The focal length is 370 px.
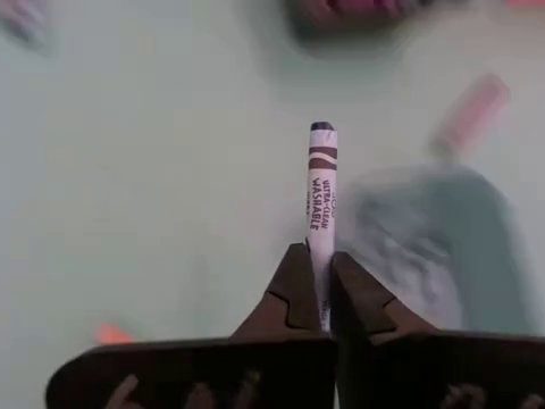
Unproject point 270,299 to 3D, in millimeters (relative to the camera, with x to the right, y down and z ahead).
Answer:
(0, 19, 74)

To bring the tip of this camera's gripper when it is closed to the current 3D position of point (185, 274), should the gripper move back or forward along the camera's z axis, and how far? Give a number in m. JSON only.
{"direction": "forward", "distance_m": 0.082}

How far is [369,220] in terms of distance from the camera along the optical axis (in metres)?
0.224

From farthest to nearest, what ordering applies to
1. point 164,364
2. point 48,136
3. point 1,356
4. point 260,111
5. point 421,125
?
point 421,125 > point 260,111 > point 48,136 > point 1,356 > point 164,364

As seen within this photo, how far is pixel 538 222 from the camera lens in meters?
0.251

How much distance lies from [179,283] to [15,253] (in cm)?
7.7

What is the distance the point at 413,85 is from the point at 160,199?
0.192 metres

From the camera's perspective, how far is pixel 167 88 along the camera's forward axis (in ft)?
0.716

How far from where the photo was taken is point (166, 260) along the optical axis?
0.190 m

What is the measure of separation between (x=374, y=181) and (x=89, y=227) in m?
0.165

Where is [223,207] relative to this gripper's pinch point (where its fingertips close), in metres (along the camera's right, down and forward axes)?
(-0.042, -0.017, 0.096)

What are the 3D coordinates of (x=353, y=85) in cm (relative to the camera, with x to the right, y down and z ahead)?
(5.5, -8.1, 24.9)

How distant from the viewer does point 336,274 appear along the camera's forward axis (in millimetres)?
85

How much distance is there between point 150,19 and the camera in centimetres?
22.9

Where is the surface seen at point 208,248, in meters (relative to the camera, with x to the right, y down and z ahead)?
(-0.034, 0.023, 0.197)

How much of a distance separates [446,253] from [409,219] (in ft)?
0.111

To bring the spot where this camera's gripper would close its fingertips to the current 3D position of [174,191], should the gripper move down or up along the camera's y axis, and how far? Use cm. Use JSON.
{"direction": "up", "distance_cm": 2.6}

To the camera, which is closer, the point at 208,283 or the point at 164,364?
the point at 164,364

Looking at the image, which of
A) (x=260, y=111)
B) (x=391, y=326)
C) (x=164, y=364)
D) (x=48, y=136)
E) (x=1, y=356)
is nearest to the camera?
(x=164, y=364)

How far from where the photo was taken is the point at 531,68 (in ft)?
0.947

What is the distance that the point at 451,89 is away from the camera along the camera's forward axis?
266 millimetres

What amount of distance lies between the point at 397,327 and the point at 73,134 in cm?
19.4

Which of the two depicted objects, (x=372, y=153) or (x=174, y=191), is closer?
(x=174, y=191)

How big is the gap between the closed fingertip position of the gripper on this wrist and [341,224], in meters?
0.115

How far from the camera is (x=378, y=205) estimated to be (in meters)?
0.228

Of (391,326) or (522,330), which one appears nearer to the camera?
(391,326)

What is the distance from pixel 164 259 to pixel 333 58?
0.170 metres
